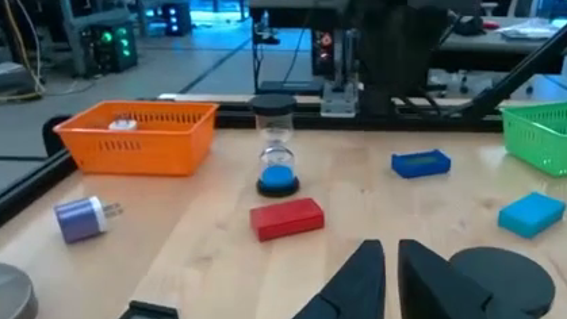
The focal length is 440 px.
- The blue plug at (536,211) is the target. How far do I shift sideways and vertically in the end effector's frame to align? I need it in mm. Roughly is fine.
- right 166 millimetres; down 112 millimetres
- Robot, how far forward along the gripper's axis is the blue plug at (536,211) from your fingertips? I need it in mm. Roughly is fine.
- 276 millimetres
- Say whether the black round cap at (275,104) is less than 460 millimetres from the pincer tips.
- yes
